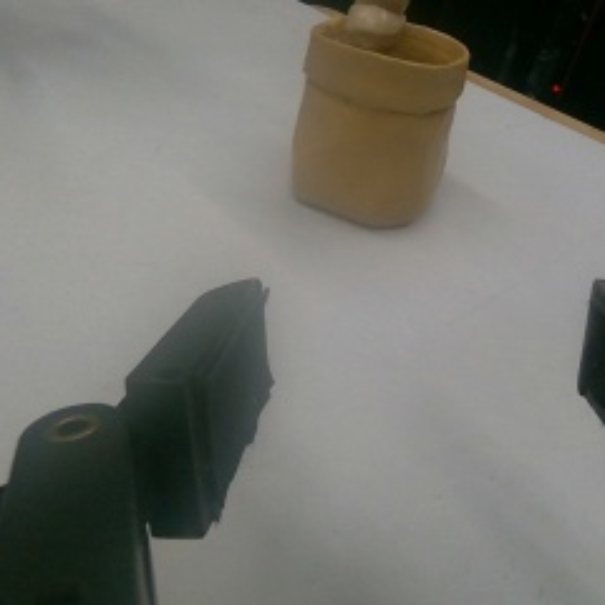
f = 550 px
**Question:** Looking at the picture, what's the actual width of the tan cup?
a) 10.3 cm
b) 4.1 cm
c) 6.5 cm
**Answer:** c

